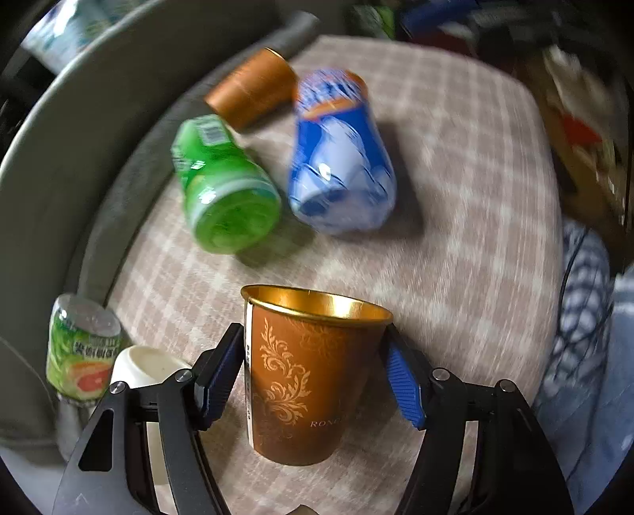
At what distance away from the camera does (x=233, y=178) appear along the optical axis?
0.135 metres

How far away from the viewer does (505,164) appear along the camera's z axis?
6.32 inches

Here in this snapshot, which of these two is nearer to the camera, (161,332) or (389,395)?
(389,395)

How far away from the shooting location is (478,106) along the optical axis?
0.604 ft

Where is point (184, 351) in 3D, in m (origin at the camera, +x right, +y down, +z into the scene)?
(-0.108, 0.073, 0.176)

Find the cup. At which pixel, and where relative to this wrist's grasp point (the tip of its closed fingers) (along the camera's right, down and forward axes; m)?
(314, 376), offset (0.001, 0.006, -0.047)

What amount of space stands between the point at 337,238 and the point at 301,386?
11.4 cm

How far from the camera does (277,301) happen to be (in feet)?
0.447

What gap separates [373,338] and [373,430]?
0.090 meters

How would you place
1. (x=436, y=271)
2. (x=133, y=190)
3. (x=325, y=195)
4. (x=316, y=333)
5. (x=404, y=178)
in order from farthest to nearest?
(x=133, y=190) > (x=404, y=178) > (x=436, y=271) > (x=325, y=195) > (x=316, y=333)

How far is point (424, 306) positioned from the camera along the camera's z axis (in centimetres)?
14.8

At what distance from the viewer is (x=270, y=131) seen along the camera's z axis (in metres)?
0.225

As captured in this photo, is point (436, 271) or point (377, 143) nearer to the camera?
point (377, 143)

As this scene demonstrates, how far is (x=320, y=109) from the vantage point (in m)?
0.138

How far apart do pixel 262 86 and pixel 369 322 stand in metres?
0.231

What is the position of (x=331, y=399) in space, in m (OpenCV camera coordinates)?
(0.007, 0.054, 0.087)

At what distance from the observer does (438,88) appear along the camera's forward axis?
201mm

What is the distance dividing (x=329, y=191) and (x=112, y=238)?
24.4 centimetres
